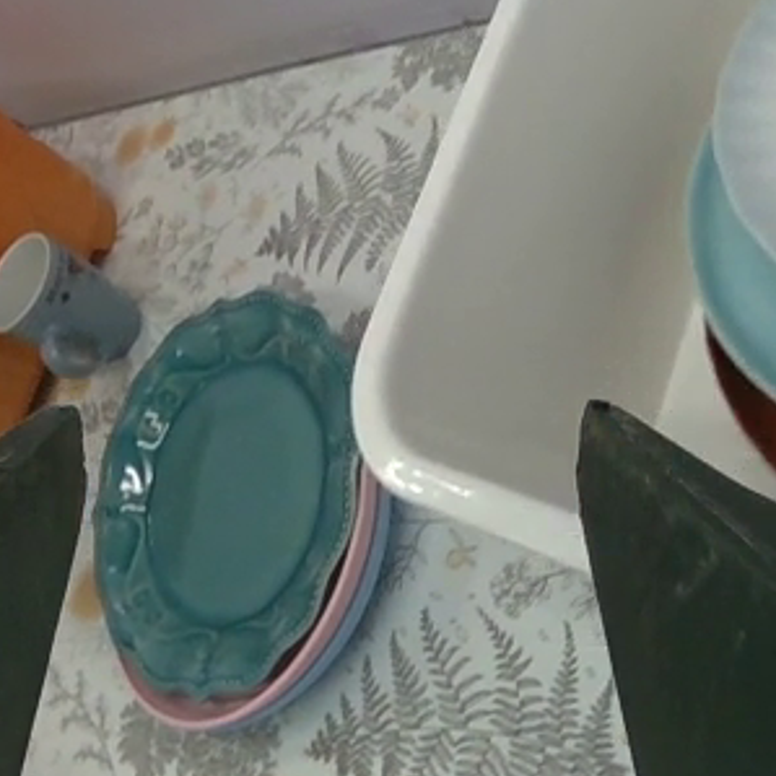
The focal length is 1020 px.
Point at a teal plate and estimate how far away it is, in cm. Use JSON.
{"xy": [227, 504], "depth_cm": 52.9}
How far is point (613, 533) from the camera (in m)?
0.13
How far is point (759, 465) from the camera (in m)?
0.37
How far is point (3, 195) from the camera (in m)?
0.69
